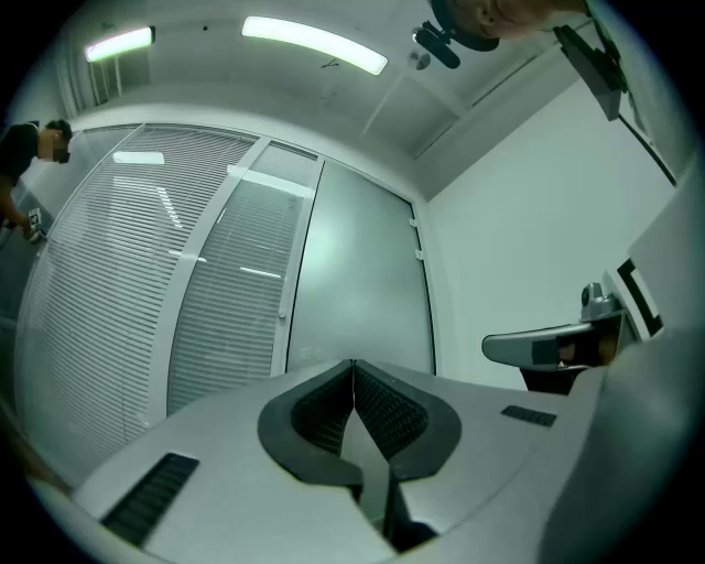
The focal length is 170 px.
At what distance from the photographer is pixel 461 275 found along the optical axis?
1144mm

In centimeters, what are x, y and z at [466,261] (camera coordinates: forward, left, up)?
(113.2, -88.6, 14.5)

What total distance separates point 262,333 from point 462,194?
5.934 ft

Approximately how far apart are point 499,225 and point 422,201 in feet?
2.672

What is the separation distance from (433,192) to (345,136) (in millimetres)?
1193

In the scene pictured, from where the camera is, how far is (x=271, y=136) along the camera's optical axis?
92.0 centimetres

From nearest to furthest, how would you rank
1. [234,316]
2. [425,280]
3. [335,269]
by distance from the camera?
1. [234,316]
2. [335,269]
3. [425,280]

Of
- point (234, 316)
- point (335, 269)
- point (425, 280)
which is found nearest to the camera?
point (234, 316)

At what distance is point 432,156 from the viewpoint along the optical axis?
1959 mm

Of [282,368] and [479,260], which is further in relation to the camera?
[479,260]

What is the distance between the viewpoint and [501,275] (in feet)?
2.895

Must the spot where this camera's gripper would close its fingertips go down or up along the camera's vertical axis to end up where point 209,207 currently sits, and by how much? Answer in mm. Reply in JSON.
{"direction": "up", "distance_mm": 391}

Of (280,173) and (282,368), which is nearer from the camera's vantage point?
(282,368)

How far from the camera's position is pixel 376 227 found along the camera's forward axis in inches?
41.86

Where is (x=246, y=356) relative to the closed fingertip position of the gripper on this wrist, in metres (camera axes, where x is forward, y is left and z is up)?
(0.399, 0.387, -0.221)

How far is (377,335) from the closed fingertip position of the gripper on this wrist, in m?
0.725

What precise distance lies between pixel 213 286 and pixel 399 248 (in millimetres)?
1061

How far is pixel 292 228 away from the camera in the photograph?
77.0cm

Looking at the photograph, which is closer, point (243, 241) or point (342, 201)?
point (243, 241)

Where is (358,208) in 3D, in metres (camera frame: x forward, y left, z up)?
(1.048, -0.045, 0.475)

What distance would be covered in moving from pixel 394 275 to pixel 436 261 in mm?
508

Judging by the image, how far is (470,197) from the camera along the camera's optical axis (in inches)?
46.46

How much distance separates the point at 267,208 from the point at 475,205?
153.2 cm

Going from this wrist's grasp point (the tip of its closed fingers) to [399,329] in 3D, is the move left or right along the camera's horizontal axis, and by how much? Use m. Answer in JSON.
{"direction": "right", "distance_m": 0.251}

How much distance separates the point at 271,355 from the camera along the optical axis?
0.549m

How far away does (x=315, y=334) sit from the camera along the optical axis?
25.74 inches

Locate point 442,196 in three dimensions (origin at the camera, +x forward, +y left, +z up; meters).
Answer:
(1.457, -0.915, 0.848)
